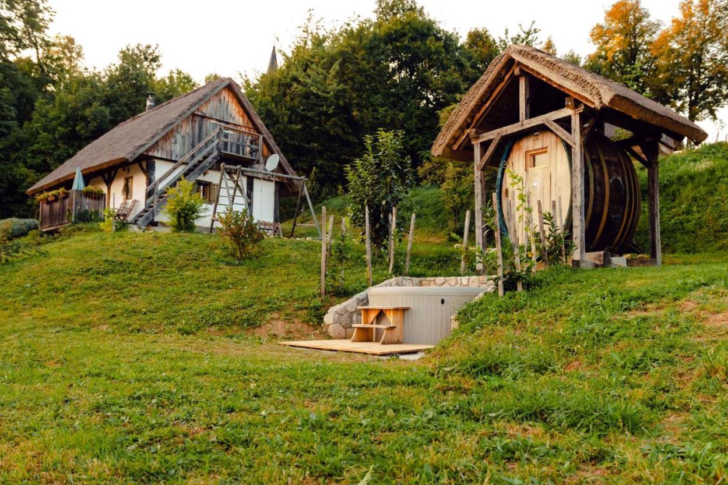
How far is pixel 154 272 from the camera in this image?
45.4 feet

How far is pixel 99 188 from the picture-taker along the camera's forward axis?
958 inches

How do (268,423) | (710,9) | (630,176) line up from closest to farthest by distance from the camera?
(268,423), (630,176), (710,9)

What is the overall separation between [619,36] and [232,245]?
25.1 meters

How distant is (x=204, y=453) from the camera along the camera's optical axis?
367 cm

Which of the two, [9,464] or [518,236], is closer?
[9,464]

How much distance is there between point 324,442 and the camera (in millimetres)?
3693

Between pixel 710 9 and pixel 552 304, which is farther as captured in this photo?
pixel 710 9

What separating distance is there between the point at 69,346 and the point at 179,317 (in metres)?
2.77

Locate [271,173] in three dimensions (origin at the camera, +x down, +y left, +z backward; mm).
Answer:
(-2630, 3520, -21350)

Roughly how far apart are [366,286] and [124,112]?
3173 centimetres

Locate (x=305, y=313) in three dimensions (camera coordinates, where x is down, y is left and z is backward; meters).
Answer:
(1.39, 1.14, -10.94)

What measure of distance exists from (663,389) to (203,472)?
3.39 m

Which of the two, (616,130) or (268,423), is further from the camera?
(616,130)

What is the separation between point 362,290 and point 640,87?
2204 centimetres

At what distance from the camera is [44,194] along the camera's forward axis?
24.9m

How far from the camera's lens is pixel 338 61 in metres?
32.7

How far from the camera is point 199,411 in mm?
4507

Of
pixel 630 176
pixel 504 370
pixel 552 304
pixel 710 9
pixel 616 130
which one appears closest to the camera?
pixel 504 370

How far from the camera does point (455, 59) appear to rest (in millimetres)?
33576

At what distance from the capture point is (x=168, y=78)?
44.0 metres

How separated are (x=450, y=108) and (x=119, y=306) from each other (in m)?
14.9

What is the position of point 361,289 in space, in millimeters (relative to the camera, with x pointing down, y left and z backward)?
(989, 61, -11715)
